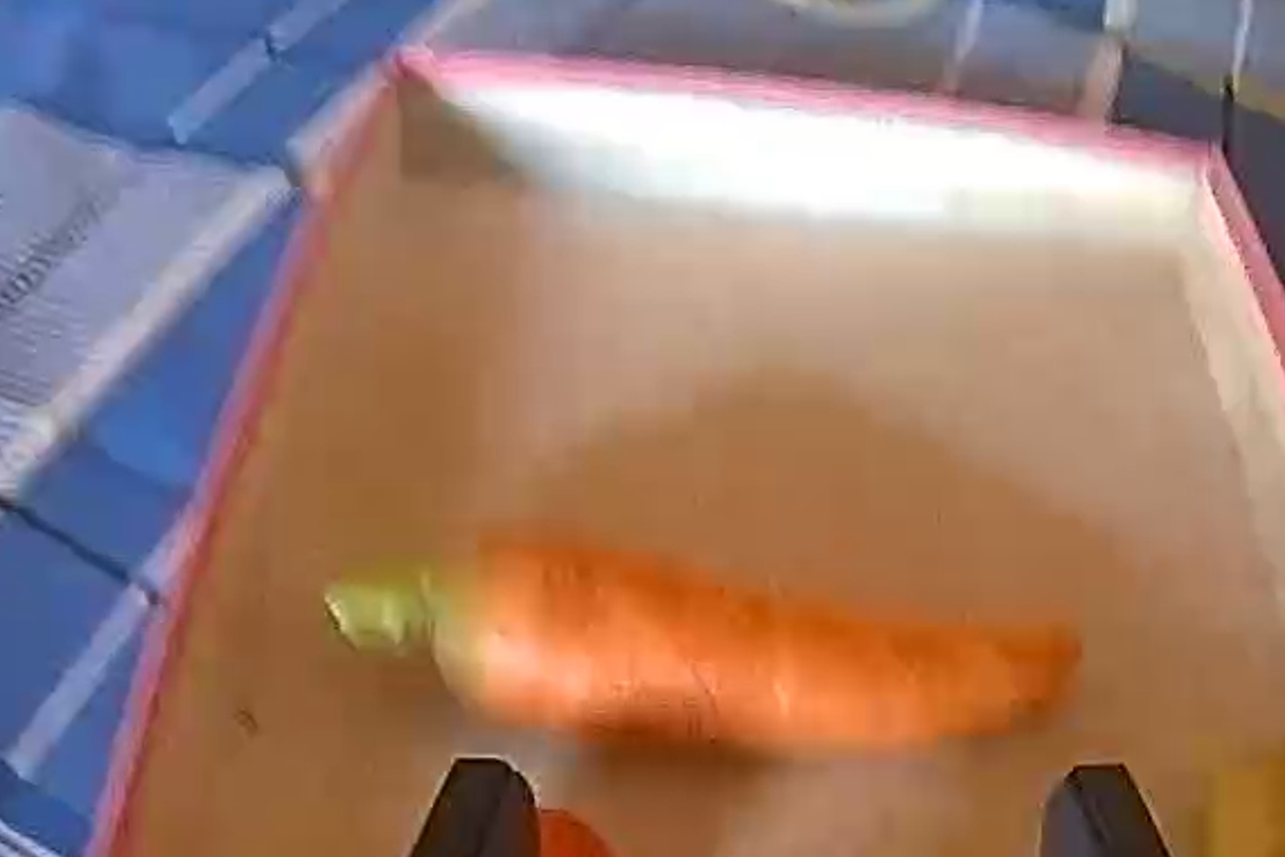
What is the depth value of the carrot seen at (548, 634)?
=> 19.2 cm
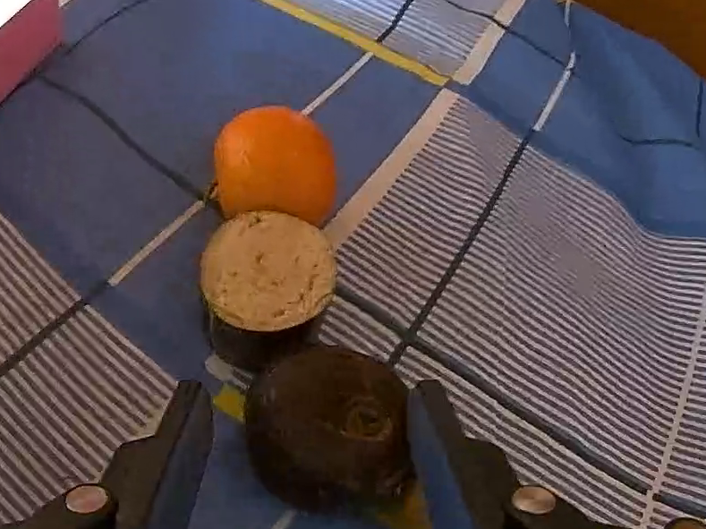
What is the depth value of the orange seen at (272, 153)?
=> 15.0 cm
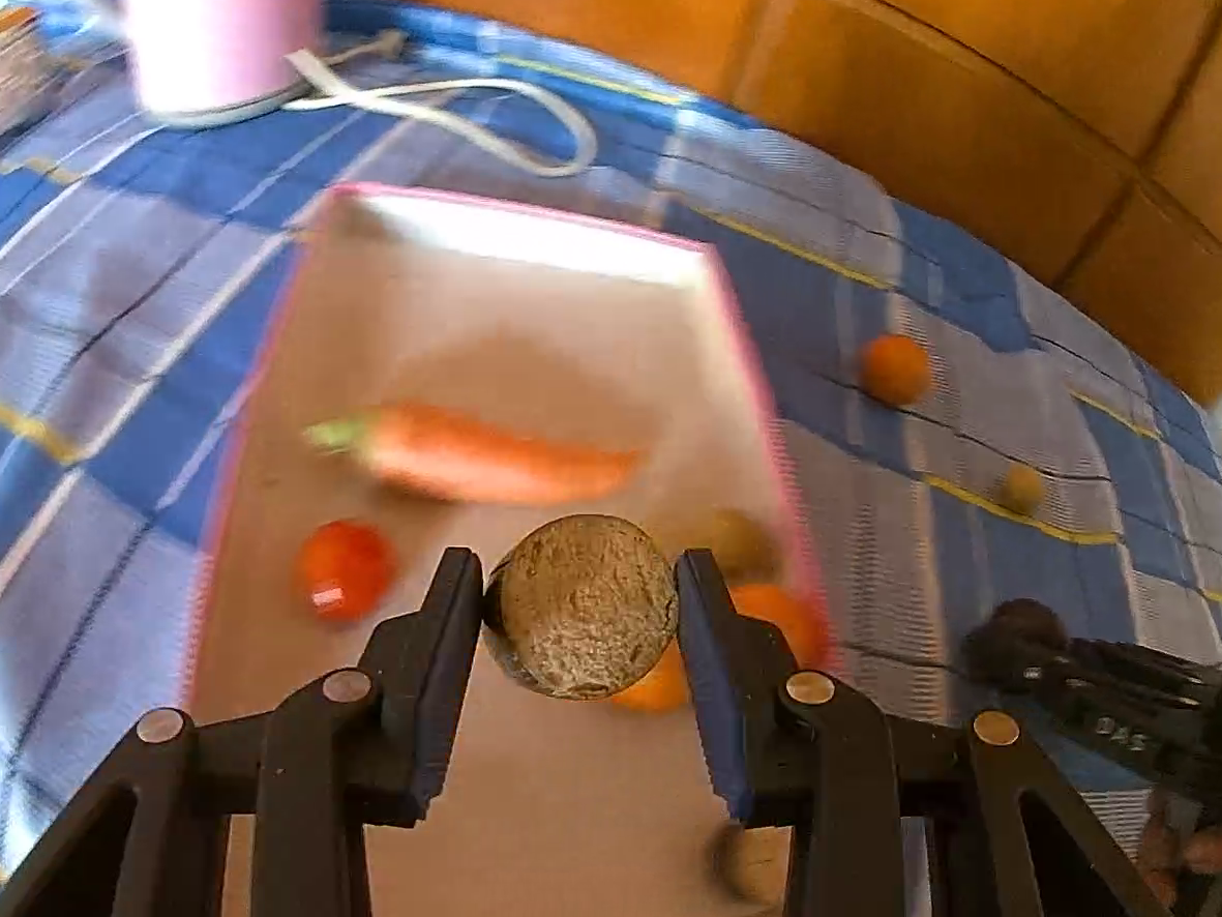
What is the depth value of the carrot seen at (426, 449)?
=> 19.6 cm
